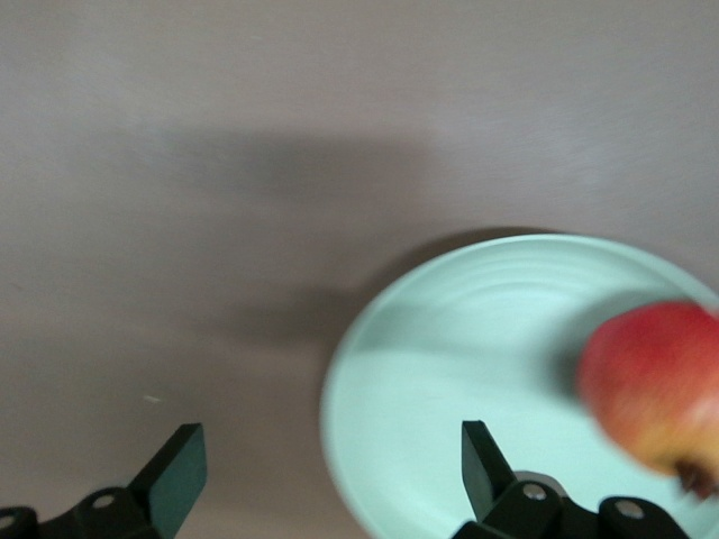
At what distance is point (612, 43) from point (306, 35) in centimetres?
15.6

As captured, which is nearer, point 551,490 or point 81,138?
point 551,490

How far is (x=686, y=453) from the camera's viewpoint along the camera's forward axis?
17.9cm

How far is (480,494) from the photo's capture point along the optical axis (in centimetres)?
12.3

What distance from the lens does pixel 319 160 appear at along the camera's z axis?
0.246m

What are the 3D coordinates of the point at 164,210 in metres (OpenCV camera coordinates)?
(-0.122, -0.038, 0.267)

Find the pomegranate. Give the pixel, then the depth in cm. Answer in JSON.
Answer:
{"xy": [657, 383], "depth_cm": 18.4}

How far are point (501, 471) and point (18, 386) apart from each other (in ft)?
1.160

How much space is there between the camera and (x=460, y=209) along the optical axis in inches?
9.43

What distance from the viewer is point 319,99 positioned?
239 mm

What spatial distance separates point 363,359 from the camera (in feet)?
0.824

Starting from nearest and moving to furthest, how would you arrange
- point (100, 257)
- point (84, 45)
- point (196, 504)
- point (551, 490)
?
point (551, 490) → point (84, 45) → point (100, 257) → point (196, 504)

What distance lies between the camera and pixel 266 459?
0.974 feet

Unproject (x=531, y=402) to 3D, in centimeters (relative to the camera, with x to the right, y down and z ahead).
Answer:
(9.9, 7.7, 25.3)

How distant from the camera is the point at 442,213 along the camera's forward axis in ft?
0.793

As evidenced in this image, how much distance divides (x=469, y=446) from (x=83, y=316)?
275mm

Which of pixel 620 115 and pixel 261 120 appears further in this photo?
pixel 261 120

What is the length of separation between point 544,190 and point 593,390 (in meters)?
0.105
